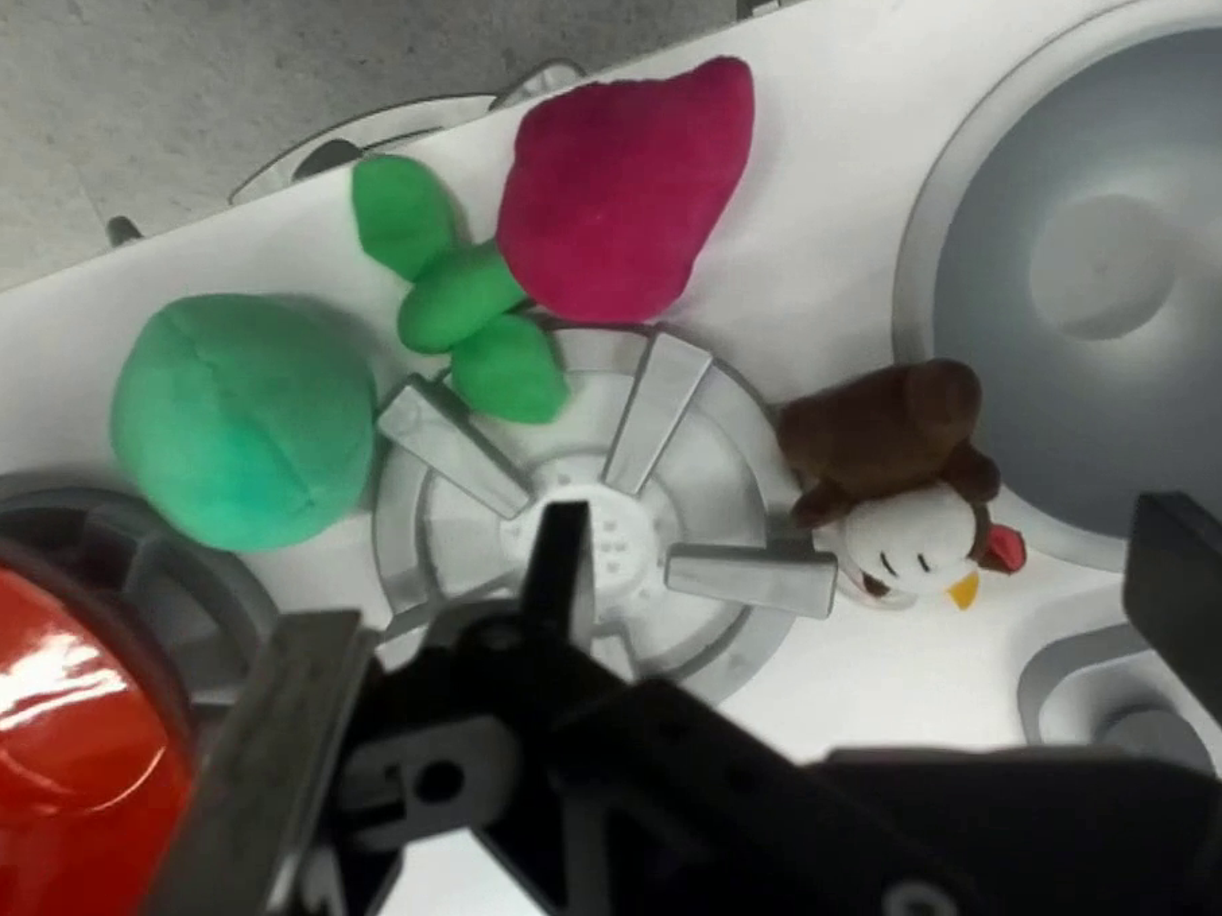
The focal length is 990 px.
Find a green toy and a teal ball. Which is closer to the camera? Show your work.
Green toy: at (466, 298), depth ≈ 26.9 cm
Teal ball: at (244, 418), depth ≈ 23.9 cm
Comparison: 23.9 < 26.9
Answer: teal ball
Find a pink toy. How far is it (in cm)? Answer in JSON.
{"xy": [628, 195], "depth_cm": 24.0}
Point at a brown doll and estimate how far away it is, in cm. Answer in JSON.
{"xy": [879, 429], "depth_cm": 25.8}
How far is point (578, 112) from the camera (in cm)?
24.5
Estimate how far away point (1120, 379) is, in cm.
29.8
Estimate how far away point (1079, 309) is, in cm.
29.5
